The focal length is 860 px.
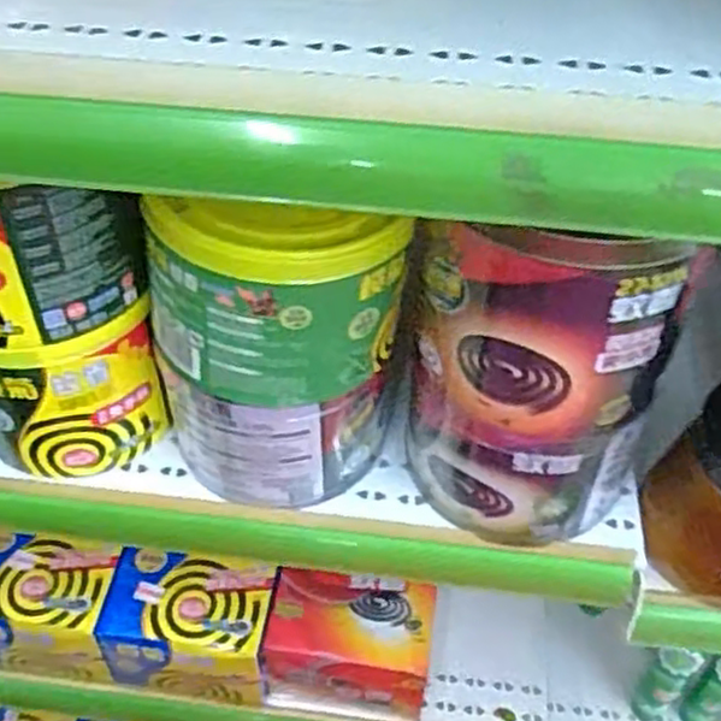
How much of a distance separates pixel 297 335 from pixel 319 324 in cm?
1.2

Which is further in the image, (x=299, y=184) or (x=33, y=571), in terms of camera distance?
(x=33, y=571)

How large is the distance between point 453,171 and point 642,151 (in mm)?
65

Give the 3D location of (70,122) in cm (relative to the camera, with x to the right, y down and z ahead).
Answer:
(-10.6, -8.7, 30.8)

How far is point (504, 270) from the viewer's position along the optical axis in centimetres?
36.1

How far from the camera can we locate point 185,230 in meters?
0.379

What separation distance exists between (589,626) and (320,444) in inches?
19.56

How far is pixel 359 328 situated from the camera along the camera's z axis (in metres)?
0.422

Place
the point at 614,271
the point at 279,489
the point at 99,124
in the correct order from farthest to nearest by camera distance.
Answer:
the point at 279,489, the point at 614,271, the point at 99,124

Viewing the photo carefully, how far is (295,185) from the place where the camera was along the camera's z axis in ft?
1.010

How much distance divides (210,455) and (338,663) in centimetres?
27.9

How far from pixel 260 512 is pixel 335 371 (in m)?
0.123

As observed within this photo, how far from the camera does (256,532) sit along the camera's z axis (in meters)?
0.509

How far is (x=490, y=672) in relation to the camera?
78.9 cm

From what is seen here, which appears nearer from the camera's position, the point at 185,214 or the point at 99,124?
the point at 99,124

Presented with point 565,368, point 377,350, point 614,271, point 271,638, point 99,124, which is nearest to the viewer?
point 99,124

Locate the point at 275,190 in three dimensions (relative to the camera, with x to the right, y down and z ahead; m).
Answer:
(-0.031, -0.062, 0.310)

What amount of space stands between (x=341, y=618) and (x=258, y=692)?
102 millimetres

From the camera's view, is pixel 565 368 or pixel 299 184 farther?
pixel 565 368

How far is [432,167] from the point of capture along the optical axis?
302 mm

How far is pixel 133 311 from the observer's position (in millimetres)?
468

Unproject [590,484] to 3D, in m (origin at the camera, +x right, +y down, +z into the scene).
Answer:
(0.125, 0.067, 0.469)

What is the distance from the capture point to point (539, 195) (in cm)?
30.3
